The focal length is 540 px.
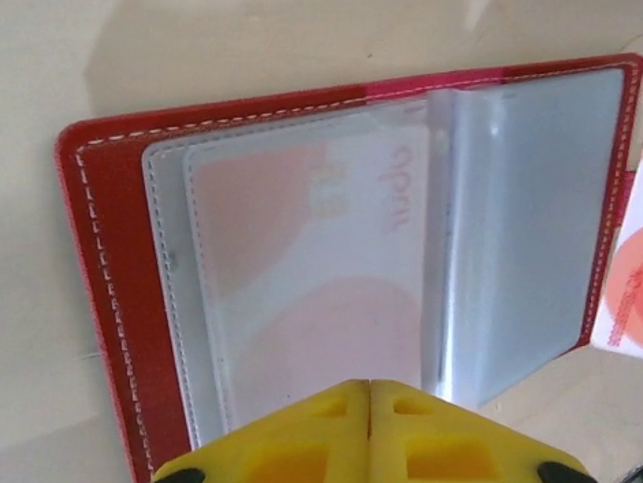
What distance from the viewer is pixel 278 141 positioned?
0.327 ft

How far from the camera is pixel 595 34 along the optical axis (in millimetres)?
145

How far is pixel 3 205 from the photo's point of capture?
0.088 meters

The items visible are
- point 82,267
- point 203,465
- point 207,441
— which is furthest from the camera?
point 207,441

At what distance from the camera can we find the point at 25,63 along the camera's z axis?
0.269ft

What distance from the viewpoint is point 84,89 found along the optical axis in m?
0.087

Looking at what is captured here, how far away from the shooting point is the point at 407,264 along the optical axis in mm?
127

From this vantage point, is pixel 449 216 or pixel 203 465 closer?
pixel 203 465

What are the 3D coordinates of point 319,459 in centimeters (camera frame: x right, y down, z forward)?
(0.0, 2.9, 7.4)

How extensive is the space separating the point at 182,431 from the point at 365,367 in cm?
4.4

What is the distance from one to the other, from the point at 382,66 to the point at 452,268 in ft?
0.179

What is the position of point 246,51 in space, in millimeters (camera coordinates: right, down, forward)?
(-14, -35, 98)

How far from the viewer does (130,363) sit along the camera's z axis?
102 millimetres

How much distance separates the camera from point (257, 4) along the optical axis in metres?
0.096

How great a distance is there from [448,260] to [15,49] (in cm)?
10.0

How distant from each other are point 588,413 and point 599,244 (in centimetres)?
10.3

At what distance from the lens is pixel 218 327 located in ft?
0.352

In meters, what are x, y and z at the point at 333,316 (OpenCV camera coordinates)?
(0.003, 0.017, 0.121)

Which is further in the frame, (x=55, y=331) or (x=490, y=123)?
(x=490, y=123)

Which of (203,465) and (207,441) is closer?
(203,465)

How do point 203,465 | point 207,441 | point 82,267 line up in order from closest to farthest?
1. point 203,465
2. point 82,267
3. point 207,441

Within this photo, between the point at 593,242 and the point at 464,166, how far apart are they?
6.8 cm
